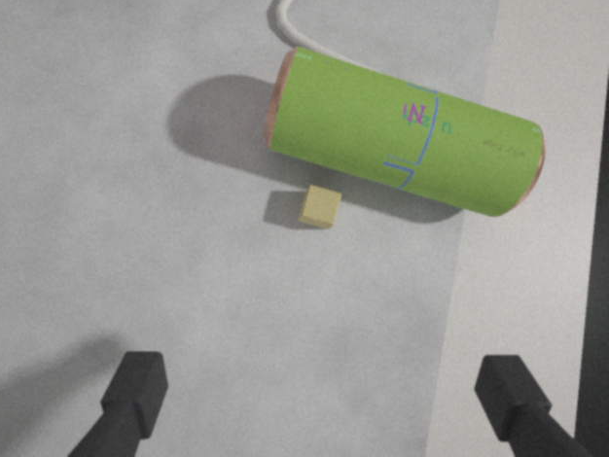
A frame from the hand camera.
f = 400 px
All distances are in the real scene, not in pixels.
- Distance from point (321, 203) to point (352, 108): 5.2cm
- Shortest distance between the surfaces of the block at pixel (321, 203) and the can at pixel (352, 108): 1.1cm
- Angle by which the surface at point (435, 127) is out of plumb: 84 deg
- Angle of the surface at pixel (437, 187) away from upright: 22 deg
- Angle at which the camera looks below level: 80 deg
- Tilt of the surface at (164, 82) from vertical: 90 deg
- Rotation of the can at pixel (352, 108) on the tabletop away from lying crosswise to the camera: 16 deg
